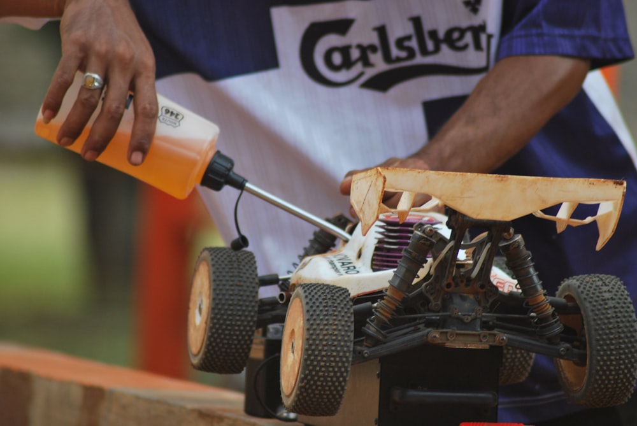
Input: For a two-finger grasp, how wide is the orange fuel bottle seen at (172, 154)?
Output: About 77 millimetres
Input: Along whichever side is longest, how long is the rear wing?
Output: About 203 millimetres
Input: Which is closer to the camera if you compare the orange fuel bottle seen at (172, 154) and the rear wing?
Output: The rear wing
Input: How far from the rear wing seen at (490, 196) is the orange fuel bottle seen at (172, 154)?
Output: About 368 millimetres
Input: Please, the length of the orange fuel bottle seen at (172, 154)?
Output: About 311 millimetres
